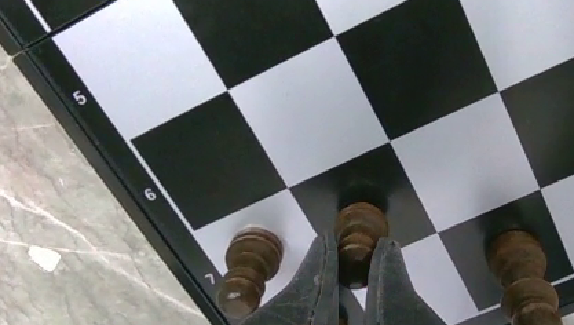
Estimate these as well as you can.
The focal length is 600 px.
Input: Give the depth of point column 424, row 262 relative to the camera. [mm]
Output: It's roughly 173 millimetres from the lens.
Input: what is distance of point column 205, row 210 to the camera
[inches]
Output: I'd say 6.9 inches.
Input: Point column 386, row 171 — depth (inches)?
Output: About 6.4 inches from the camera.
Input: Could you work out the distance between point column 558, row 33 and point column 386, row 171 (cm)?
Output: Straight line: 5.7 centimetres.
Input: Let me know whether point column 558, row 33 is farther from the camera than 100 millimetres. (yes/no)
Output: yes
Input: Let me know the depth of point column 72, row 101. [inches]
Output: Looks like 6.6 inches.
